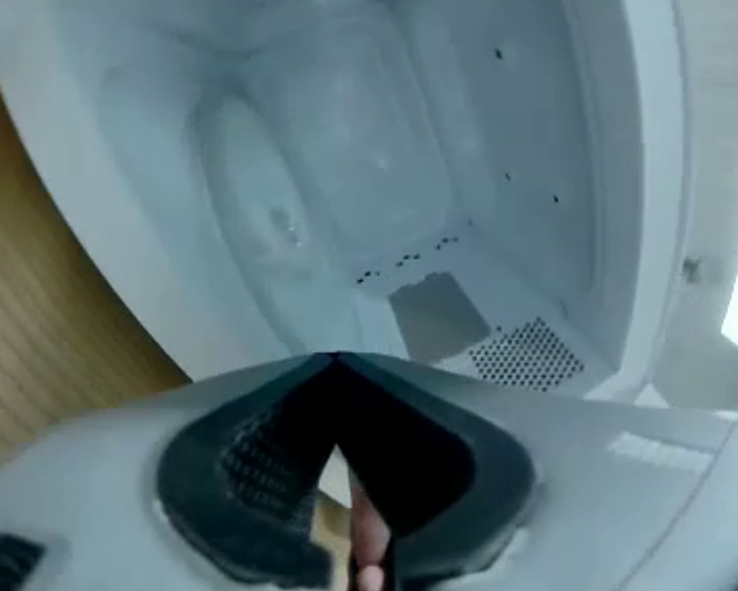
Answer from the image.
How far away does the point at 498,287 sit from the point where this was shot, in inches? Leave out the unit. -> 11.5
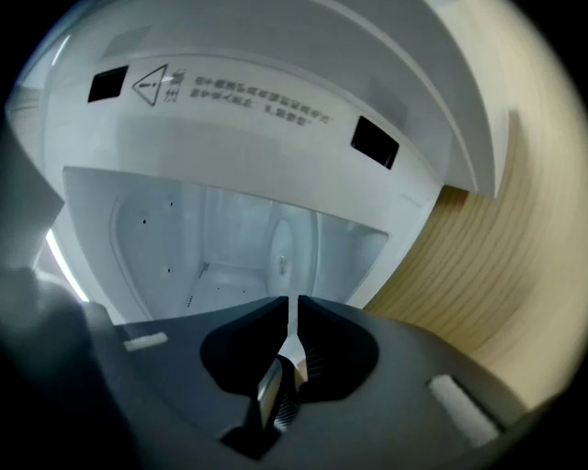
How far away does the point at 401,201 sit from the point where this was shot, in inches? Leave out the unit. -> 2.2
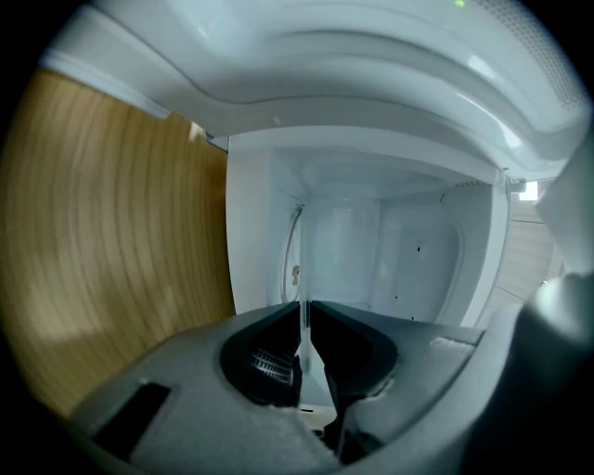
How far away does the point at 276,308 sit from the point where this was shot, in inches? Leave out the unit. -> 3.7
